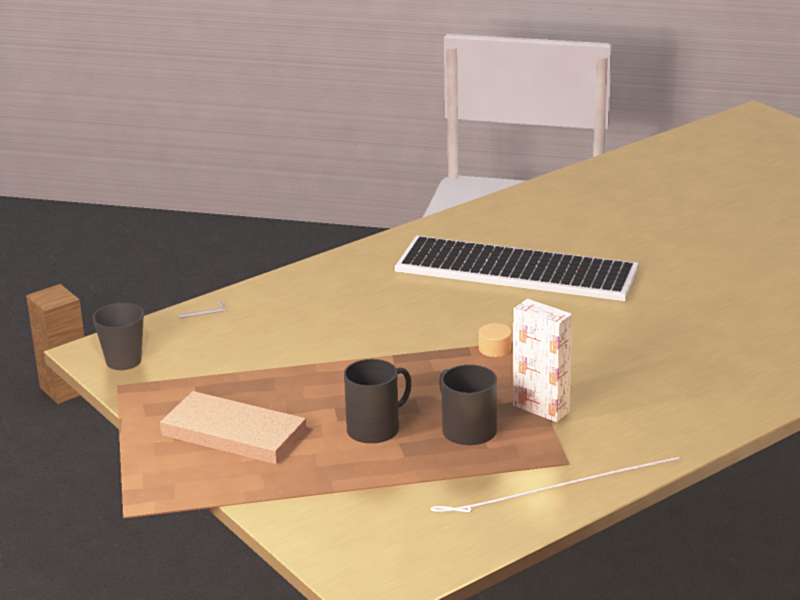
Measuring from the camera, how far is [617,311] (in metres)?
3.049

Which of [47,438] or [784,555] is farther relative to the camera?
[47,438]

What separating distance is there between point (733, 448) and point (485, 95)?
1884 mm

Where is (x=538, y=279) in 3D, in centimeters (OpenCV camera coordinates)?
(25.3, -3.7, 312.6)

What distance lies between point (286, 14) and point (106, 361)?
7.538 feet

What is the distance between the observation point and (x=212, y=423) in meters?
2.709

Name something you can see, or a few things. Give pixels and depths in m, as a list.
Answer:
- keyboard (519, 268): 3.165 m

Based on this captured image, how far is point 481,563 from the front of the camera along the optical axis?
2427 mm

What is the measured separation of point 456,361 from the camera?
2908 millimetres

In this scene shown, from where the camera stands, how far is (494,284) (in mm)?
3149

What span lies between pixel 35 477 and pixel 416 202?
1.589 meters

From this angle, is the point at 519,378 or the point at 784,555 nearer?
the point at 519,378

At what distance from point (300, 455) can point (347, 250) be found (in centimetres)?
70.0

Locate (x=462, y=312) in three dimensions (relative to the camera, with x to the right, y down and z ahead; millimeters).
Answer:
(112, 22, 3060)

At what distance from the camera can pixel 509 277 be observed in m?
3.142

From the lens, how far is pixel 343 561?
96.04 inches

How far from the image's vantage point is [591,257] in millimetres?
3202

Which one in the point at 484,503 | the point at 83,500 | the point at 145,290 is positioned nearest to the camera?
the point at 484,503
